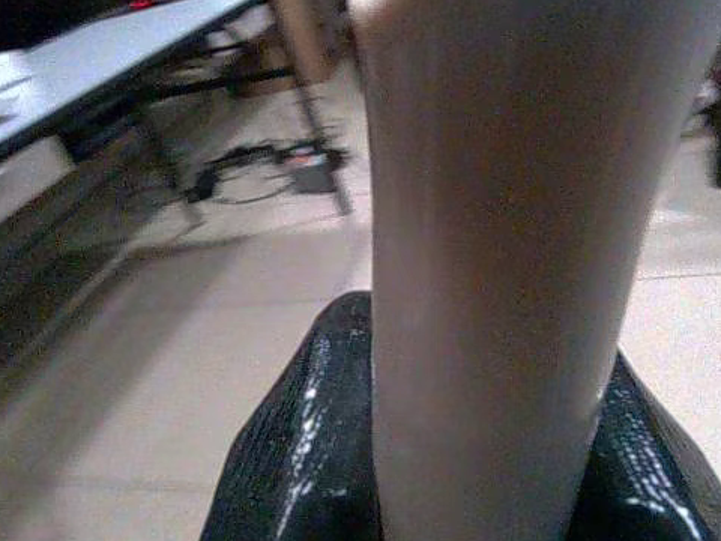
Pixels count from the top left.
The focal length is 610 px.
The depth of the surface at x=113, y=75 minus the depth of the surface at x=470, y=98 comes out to 84.0 cm.
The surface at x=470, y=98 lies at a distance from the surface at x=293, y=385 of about 3.7 cm.
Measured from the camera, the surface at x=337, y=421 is 6.1 cm away.
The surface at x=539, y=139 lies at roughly 4.9 cm from the camera.
